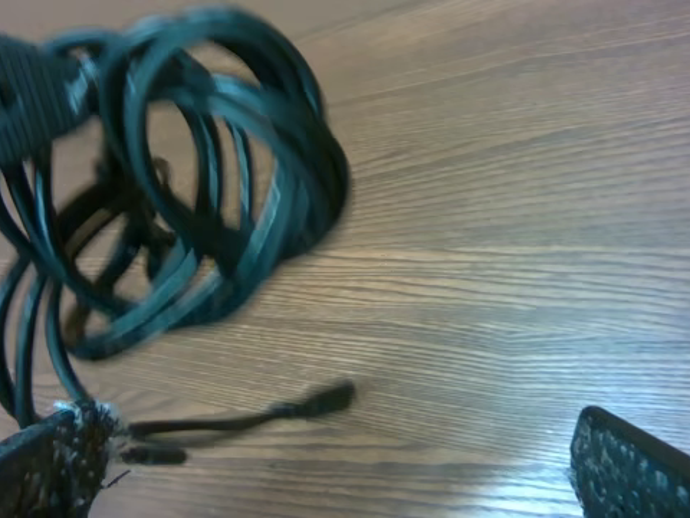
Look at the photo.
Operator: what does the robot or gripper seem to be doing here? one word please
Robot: grasping
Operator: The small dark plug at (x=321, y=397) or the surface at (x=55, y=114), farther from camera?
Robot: The small dark plug at (x=321, y=397).
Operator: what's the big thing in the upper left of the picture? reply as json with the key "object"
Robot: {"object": "bundle of coiled dark cable"}
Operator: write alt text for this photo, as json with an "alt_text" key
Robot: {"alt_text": "a coiled dark cable above a brown wood-grain surface, with dark gripper fingertips at the bottom corners"}
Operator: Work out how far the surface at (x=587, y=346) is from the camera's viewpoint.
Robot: Approximately 12.7 inches.
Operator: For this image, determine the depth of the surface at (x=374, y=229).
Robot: Approximately 17.9 inches.
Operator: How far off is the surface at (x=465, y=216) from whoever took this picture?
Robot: Approximately 16.4 inches.
